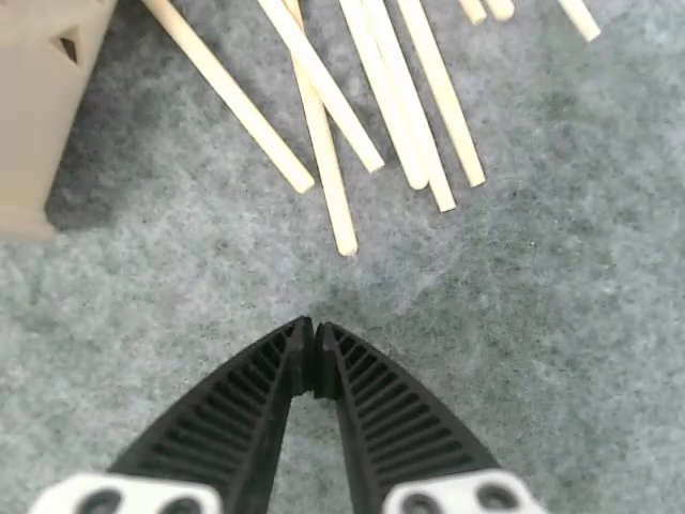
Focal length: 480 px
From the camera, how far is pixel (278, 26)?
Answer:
around 0.131 m
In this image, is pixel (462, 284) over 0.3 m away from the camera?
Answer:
no
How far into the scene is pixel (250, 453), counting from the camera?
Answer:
around 0.083 m
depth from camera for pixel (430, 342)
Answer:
around 0.136 m
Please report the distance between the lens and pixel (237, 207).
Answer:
around 0.136 m
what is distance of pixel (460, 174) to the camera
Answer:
around 0.140 m
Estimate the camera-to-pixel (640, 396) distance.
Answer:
around 0.137 m
